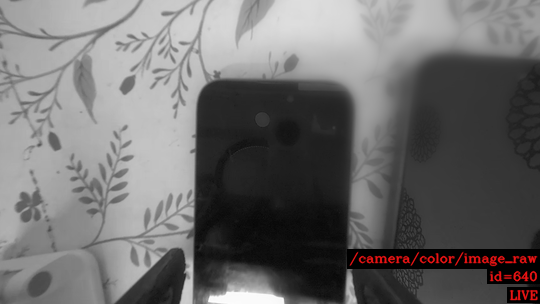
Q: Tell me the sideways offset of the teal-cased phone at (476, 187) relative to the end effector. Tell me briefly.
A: It comes to 90 mm right.
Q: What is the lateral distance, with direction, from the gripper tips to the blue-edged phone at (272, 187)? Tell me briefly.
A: Roughly 3 mm right for the blue-edged phone at (272, 187).
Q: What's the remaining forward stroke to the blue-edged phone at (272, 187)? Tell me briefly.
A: That'd be 16 mm.
